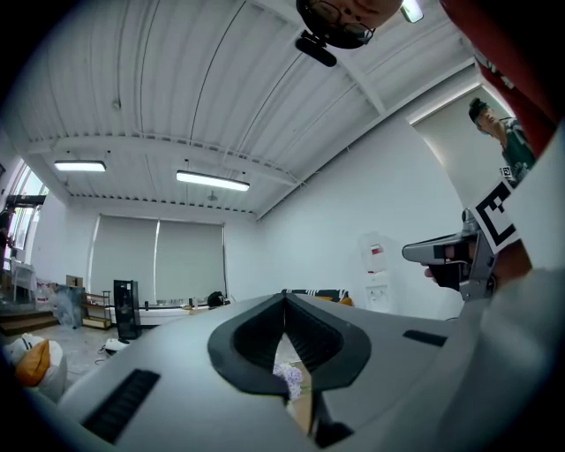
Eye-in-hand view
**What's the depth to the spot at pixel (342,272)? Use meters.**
1.798 meters

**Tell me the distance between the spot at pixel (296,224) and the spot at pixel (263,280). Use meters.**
1.870 meters

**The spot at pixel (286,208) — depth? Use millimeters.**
2979 millimeters

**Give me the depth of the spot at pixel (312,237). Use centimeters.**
231.2 centimeters

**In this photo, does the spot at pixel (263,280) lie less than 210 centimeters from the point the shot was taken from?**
no

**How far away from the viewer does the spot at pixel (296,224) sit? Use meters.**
2.692 meters

